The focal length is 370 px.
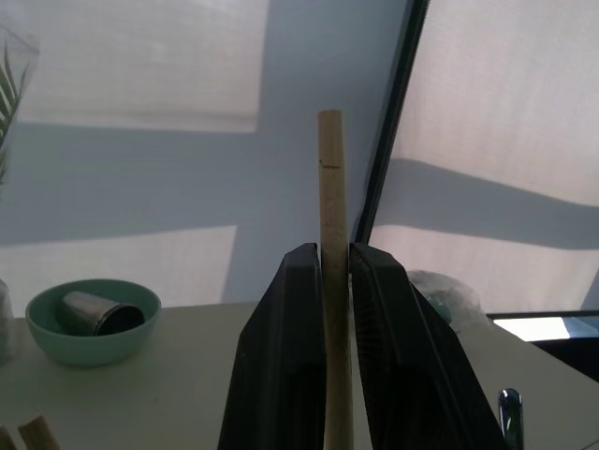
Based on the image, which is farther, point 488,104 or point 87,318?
point 488,104

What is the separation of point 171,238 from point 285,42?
452 millimetres

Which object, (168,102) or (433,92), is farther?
(433,92)

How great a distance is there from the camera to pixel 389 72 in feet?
2.834

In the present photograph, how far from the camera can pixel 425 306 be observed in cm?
7.3

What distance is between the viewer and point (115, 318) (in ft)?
1.401

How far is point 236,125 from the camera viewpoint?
740 millimetres

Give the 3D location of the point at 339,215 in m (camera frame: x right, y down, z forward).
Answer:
(0.011, -0.003, 0.104)

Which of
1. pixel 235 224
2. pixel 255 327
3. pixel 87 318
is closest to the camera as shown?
pixel 255 327

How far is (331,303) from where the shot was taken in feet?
0.328

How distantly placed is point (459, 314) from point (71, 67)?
736mm

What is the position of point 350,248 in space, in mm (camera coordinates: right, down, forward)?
(14, 6, 99)

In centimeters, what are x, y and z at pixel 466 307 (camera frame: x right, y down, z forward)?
(27.5, 13.3, 60.7)

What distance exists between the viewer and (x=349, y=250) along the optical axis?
10.0 cm

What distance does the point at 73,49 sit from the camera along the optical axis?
57.7 cm

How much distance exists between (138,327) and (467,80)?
0.899 m

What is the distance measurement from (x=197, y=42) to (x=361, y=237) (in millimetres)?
580

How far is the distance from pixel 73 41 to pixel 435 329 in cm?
70.4

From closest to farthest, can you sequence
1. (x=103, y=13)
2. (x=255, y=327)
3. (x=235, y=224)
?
(x=255, y=327) → (x=103, y=13) → (x=235, y=224)

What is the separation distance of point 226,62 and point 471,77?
59.8cm

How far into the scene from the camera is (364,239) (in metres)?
0.955

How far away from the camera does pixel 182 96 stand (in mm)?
677

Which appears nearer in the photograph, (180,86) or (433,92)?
(180,86)
